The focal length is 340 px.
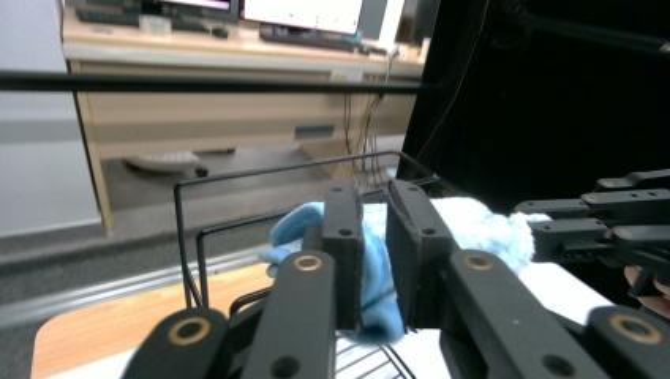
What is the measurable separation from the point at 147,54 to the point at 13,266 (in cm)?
84.0

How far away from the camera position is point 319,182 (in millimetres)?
1988

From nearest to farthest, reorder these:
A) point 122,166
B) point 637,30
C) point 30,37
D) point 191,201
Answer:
point 30,37
point 637,30
point 191,201
point 122,166

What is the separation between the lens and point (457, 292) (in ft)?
0.21

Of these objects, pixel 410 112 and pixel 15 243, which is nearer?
pixel 15 243

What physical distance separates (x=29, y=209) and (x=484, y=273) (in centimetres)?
151.8

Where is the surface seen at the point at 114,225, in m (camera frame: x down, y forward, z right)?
(0.144, 1.387, -0.900)

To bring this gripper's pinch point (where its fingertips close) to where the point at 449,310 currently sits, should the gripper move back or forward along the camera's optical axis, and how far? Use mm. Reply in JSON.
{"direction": "back", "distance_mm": 42}

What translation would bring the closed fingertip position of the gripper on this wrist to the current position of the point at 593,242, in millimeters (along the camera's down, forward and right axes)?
(20, 62, 124)

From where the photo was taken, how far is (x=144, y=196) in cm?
158.2

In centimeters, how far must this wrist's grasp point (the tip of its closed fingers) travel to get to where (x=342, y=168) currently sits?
184.1

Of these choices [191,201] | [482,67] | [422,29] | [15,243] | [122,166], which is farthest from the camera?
[422,29]

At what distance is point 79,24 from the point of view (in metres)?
1.09

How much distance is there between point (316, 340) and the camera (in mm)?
51

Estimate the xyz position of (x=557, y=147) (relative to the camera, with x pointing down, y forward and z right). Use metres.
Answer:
(-0.160, 1.293, 0.841)

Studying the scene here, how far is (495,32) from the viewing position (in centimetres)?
137.6

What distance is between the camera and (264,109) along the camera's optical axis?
146.0 centimetres

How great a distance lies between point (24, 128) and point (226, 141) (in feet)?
2.09

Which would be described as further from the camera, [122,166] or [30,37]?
[122,166]

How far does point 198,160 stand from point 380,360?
1601 mm

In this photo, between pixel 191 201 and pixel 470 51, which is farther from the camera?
pixel 191 201

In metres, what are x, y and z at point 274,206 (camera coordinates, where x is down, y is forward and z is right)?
(0.081, 1.705, -0.304)

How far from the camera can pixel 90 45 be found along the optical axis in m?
1.00

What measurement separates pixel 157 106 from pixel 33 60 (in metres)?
0.35

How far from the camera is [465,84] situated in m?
1.46

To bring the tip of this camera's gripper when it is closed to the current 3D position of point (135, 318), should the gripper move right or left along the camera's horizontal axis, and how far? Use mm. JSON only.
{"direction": "left", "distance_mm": 266}

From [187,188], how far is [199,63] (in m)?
0.72
